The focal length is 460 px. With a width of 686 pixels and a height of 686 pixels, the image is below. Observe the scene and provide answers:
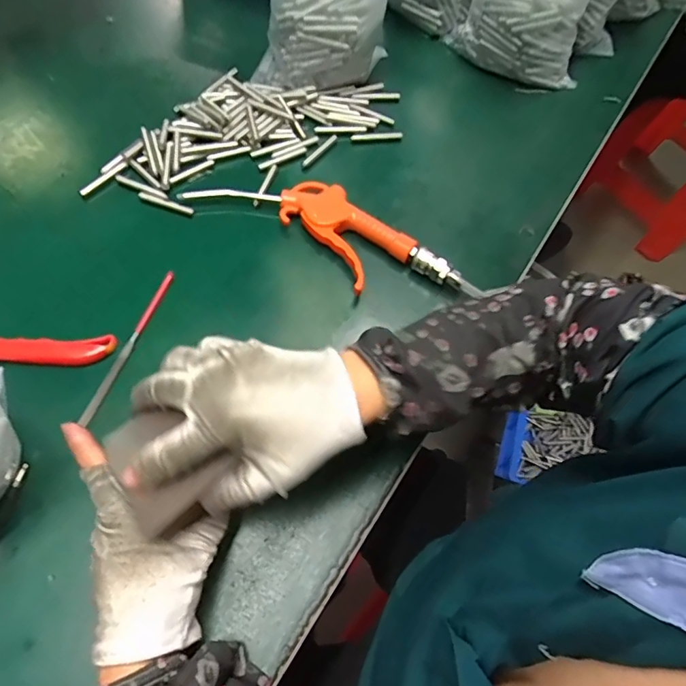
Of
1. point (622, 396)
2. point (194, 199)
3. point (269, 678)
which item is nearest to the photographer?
point (622, 396)

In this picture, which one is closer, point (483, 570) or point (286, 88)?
point (483, 570)

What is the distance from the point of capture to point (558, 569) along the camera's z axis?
8.51 inches

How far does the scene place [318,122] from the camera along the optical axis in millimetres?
539

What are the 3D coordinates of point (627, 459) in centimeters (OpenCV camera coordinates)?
(15.1, 6.1, 24.6)

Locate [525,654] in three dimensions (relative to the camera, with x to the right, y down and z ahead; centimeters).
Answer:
(7.7, 13.2, 19.7)

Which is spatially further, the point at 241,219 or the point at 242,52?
the point at 242,52

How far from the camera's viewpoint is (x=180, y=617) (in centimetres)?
26.5

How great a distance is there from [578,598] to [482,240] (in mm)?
364

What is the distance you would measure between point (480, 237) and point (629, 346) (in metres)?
0.248

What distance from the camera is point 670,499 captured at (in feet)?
0.674

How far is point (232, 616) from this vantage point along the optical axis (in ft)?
1.001

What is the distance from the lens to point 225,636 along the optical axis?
30.0cm

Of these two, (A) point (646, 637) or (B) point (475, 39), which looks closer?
(A) point (646, 637)

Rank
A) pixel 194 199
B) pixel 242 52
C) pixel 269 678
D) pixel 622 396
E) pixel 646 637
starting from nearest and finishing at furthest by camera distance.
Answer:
pixel 646 637 < pixel 622 396 < pixel 269 678 < pixel 194 199 < pixel 242 52

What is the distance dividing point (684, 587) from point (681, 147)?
2.144 metres

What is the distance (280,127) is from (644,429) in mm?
461

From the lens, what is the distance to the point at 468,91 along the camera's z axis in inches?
24.61

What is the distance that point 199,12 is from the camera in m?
0.662

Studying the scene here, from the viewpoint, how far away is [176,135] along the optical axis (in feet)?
1.641

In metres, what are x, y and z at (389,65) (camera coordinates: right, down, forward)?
(0.067, -0.399, 0.669)

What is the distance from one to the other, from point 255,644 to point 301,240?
0.339 m

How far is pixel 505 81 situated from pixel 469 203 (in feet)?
0.756
